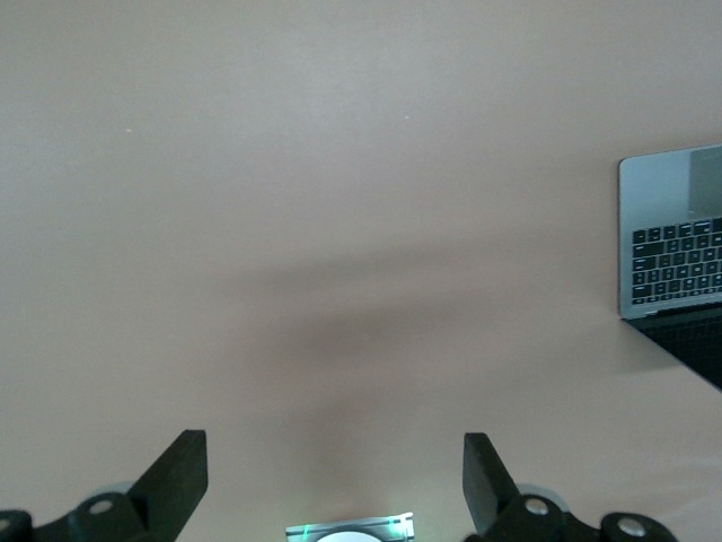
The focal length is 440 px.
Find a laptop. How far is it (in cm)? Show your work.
Location: (670, 191)
Edge pixels: (670, 151), (670, 352)
Span in pixels = 352 − 151 = 201 px
Physical span ≈ 24.1 cm
Depth = focal length × physical span ÷ span in pixels = 440 × 24.1 ÷ 201 = 52.8 cm
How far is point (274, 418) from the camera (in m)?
0.60
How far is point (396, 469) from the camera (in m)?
0.63
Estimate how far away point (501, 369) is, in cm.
59.4
